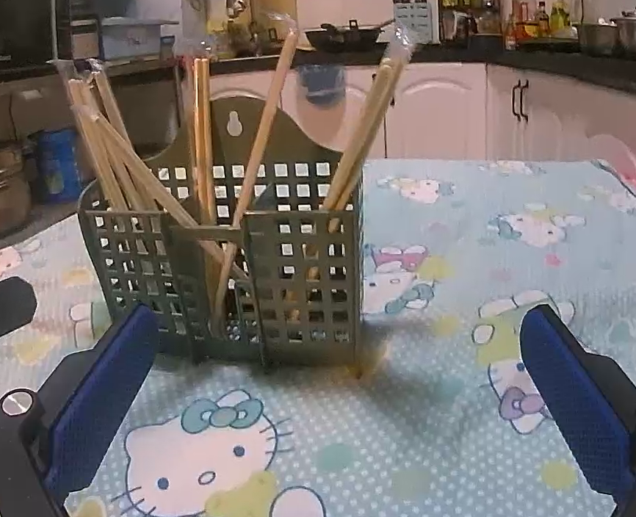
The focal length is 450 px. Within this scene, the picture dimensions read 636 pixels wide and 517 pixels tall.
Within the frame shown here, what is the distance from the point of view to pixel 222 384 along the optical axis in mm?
275

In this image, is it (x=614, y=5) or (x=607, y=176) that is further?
(x=614, y=5)

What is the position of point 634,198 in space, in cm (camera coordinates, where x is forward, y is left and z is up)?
(48.7, -41.9, 6.3)

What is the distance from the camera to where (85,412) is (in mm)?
78

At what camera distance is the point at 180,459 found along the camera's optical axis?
218mm

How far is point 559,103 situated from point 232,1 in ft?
4.977

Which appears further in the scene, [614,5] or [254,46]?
[254,46]

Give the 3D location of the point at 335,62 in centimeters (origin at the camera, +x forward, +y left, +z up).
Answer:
(161.5, -6.3, 74.7)

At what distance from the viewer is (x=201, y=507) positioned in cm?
19.0

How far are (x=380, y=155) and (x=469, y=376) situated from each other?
1598mm

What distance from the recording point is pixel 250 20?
1946mm

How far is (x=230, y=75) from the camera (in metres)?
1.710

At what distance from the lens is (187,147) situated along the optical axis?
307 mm

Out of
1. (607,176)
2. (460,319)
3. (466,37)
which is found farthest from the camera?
(466,37)

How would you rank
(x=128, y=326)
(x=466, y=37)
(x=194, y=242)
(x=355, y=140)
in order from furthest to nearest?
(x=466, y=37), (x=194, y=242), (x=355, y=140), (x=128, y=326)

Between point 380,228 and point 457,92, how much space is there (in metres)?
1.368

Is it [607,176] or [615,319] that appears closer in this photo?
[615,319]

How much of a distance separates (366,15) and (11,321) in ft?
7.437

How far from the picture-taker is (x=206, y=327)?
28.7 cm

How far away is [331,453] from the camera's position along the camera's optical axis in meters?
0.220

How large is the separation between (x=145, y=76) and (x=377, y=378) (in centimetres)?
184.9

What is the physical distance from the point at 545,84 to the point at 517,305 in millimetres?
948

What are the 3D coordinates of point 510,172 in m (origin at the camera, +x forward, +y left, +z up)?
(0.626, -0.290, 0.123)
